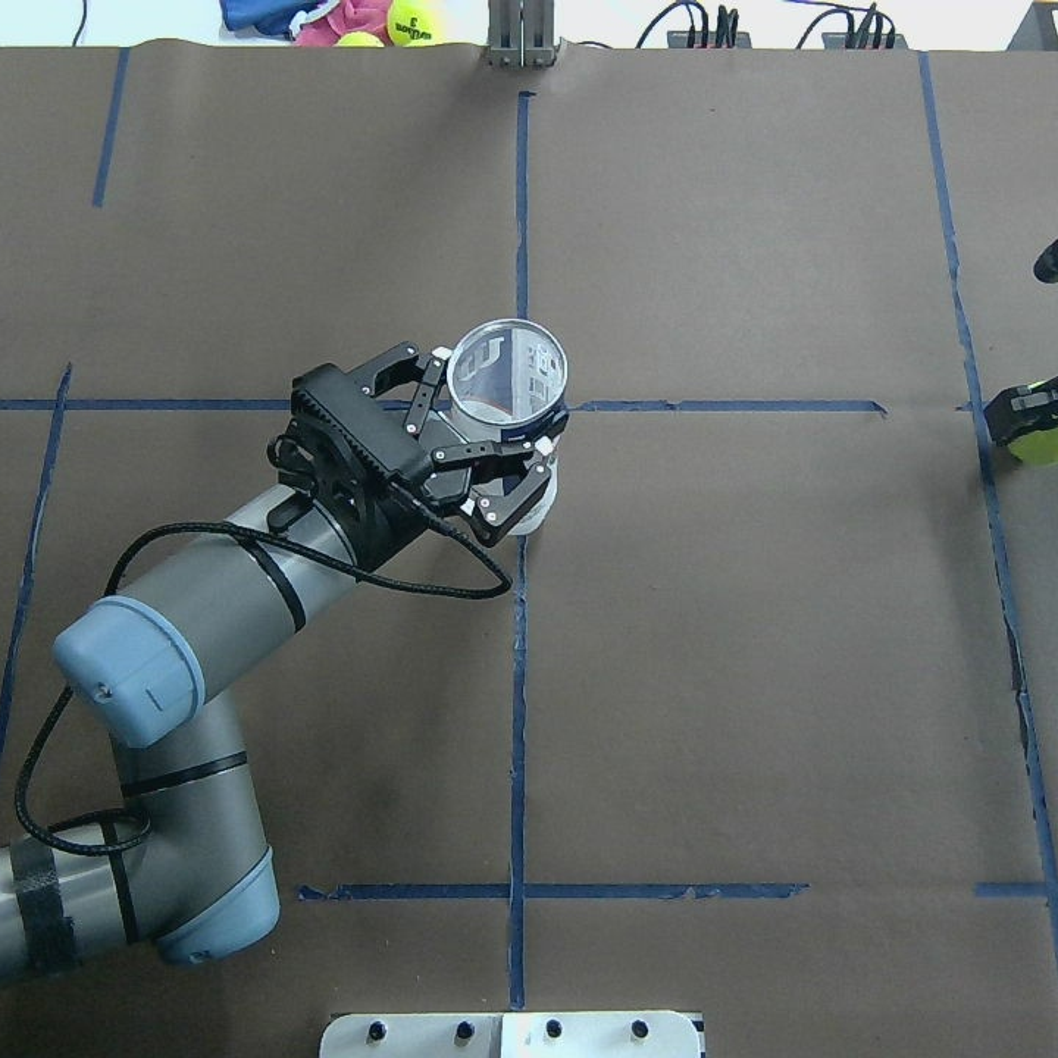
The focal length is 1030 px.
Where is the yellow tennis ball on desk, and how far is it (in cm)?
(407, 22), 112.4 cm
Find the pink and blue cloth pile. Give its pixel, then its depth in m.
(300, 22), 1.155 m
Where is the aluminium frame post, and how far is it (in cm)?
(520, 33), 99.1 cm
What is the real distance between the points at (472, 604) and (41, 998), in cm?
41.6
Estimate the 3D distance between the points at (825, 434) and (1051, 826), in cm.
35.6
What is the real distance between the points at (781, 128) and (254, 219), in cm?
51.8
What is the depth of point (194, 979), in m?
0.732
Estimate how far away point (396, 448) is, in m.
0.530
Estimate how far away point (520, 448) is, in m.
0.650
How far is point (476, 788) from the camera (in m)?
0.784
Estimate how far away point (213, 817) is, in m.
0.604
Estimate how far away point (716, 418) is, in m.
0.894
